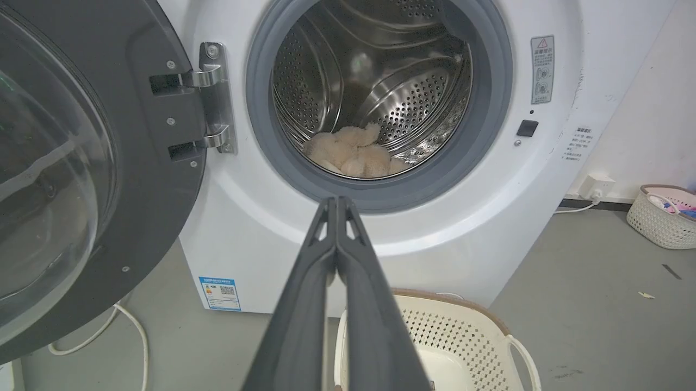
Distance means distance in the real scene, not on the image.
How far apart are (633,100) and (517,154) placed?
0.845 metres

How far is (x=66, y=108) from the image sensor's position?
23.4 centimetres

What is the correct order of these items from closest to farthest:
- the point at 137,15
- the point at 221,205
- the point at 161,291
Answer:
1. the point at 137,15
2. the point at 221,205
3. the point at 161,291

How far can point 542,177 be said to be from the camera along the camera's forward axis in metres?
0.387

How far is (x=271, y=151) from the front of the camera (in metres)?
0.394

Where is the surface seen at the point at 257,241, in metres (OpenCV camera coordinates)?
(-0.154, 0.064, 0.471)

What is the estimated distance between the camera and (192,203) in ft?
1.164

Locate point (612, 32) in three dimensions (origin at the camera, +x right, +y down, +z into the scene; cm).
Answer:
(30.6, -19.6, 28.2)

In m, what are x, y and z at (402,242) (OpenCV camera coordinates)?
(0.104, 0.067, 0.478)

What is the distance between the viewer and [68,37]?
215 mm

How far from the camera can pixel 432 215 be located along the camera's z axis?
0.450m

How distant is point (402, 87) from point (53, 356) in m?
0.997

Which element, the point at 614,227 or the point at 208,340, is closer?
the point at 208,340

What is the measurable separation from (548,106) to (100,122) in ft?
1.723

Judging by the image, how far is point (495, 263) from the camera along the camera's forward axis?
49.0 cm

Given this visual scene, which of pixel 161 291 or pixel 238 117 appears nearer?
pixel 238 117

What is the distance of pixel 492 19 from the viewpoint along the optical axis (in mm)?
295

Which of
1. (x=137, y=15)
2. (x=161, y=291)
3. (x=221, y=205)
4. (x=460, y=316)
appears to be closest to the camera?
(x=137, y=15)

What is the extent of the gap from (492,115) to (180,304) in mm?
739

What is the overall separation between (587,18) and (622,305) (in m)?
0.829

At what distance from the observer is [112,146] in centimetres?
26.9

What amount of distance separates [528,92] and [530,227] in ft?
0.735
